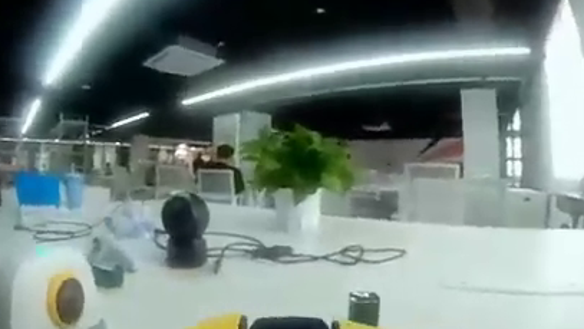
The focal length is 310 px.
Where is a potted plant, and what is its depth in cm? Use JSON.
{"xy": [299, 164], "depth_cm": 85.0}
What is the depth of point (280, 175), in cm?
85.6
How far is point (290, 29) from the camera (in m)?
3.239
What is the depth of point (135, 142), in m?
4.727
